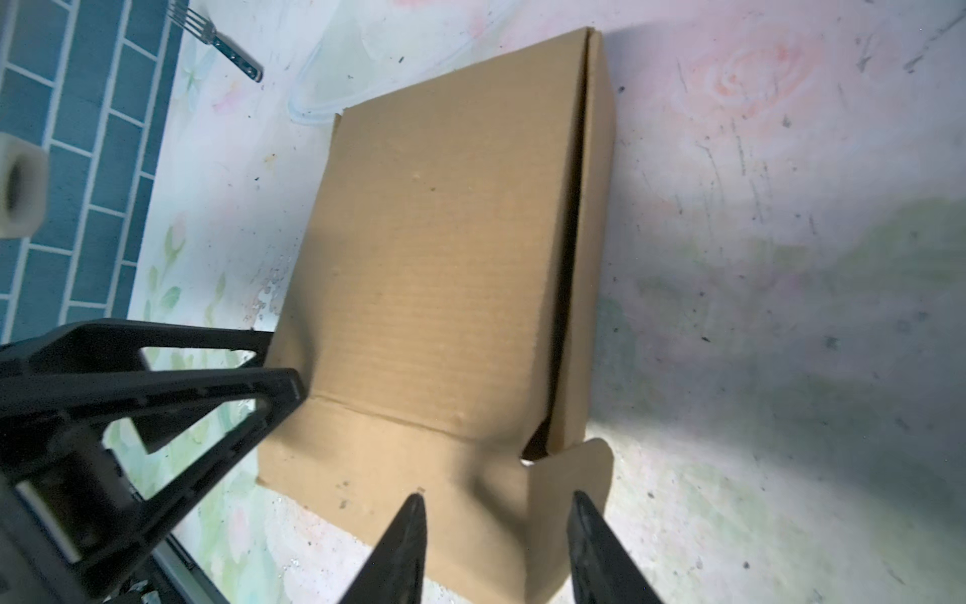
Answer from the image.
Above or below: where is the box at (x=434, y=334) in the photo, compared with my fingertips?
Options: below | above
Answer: above
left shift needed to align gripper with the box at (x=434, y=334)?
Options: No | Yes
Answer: Yes
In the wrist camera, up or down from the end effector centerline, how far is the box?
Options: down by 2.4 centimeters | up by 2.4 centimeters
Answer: up by 2.4 centimeters
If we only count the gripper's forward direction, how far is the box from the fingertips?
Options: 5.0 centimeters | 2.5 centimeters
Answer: 5.0 centimeters
